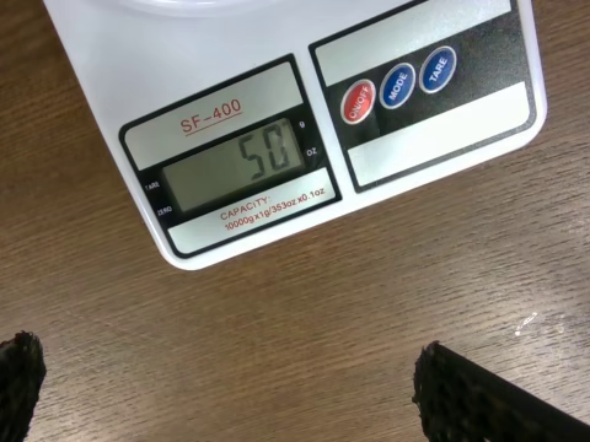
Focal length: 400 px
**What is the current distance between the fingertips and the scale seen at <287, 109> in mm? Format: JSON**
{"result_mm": 90}

